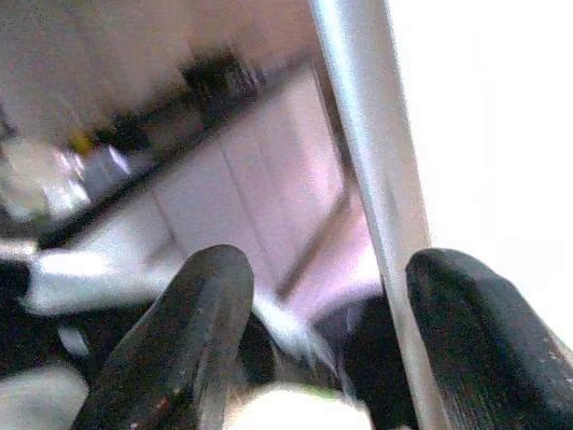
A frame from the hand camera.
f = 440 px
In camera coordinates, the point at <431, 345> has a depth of 8.9 centimetres.
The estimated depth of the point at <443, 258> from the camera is 9.1 centimetres.
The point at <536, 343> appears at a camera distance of 6.3 centimetres.
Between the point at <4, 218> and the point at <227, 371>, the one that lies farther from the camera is the point at <4, 218>.
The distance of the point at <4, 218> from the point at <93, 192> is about 17.7 centimetres.
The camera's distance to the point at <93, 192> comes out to 98.1 centimetres.
